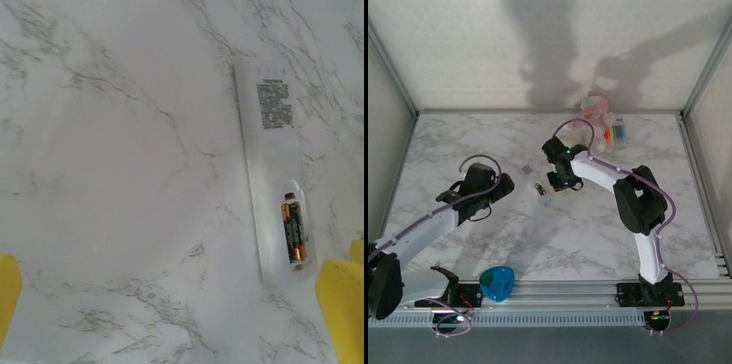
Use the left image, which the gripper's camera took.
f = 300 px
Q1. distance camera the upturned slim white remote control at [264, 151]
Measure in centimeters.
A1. approx. 22.4 centimeters

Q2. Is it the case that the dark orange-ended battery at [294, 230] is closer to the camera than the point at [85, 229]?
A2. no

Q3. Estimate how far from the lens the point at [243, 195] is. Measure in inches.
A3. approx. 9.3 inches

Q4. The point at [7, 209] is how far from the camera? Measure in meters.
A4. approx. 0.158 meters

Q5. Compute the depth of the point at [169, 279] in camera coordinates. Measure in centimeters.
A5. approx. 20.5 centimeters

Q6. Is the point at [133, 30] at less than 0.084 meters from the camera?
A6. no

